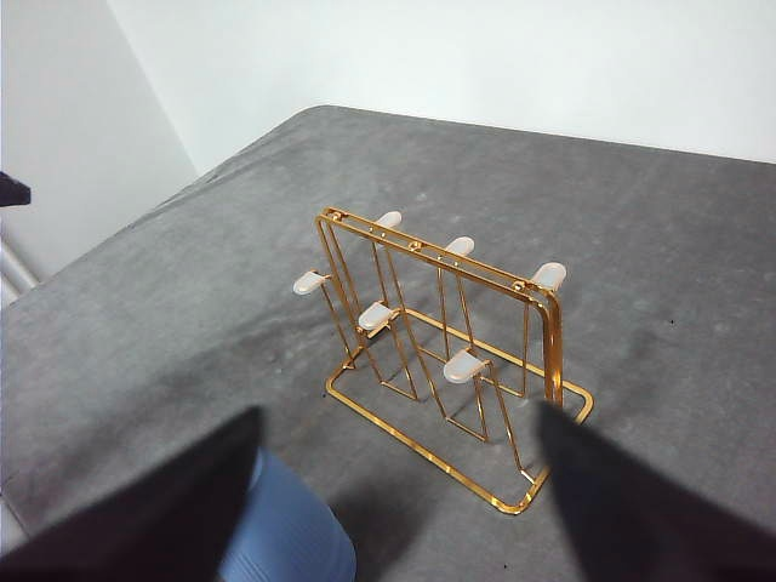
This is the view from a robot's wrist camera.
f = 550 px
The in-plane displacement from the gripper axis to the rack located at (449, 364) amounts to 3.2 cm to the right and 9.7 cm down.
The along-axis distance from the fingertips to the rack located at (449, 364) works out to 20.0 cm.
